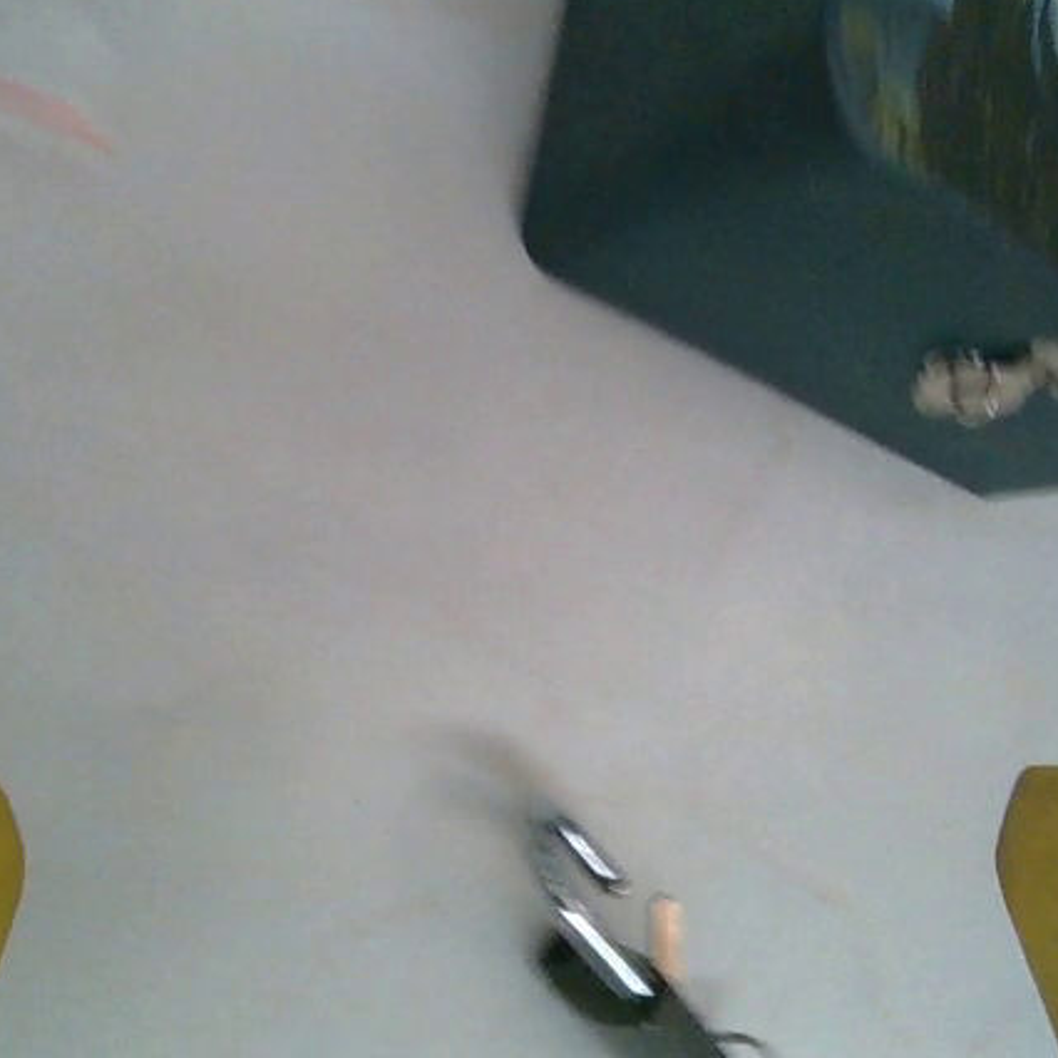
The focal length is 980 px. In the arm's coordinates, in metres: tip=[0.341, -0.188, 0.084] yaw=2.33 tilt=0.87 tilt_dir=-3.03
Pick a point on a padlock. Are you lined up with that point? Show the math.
Padlock: at (602, 942)
Where the gripper would land if it went straight down: (255, 756)
Error right in the picture ~ 0.057 m
Error up in the picture ~ -0.033 m
Picture right, in the arm's axes = (cos(yaw), sin(yaw)) = (cos(2.33), sin(2.33)) = (-0.688, 0.725)
Picture up, in the arm's axes = (-sin(yaw), cos(yaw)) = (-0.725, -0.688)
Move = error right * picture right + error up * picture up = 0.057 * (-0.688, 0.725) + (-0.033) * (-0.725, -0.688) = (-0.015, 0.064) m
Goal = tip + move = (0.341, -0.188) + (-0.015, 0.064) = (0.326, -0.124) m
Distance to move = sqrt((-0.015)**2 + 0.064**2) = 0.066 m
Lined up (within 0.02 m)? 0.066 >= 0.02, so no
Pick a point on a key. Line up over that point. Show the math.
Key: at (664, 937)
Where the gripper would land if it went straight down: (255, 756)
Error right in the picture ~ 0.082 m
Error up in the picture ~ -0.039 m
Picture right, in the arm's axes = (cos(yaw), sin(yaw)) = (cos(2.33), sin(2.33)) = (-0.688, 0.725)
Picture up, in the arm's axes = (-sin(yaw), cos(yaw)) = (-0.725, -0.688)
Move = error right * picture right + error up * picture up = 0.082 * (-0.688, 0.725) + (-0.039) * (-0.725, -0.688) = (-0.028, 0.086) m
Goal = tip + move = (0.341, -0.188) + (-0.028, 0.086) = (0.313, -0.102) m
Distance to move = sqrt((-0.028)**2 + 0.086**2) = 0.090 m
Lined up before moving (within 0.02 m)? 0.090 >= 0.02, so no
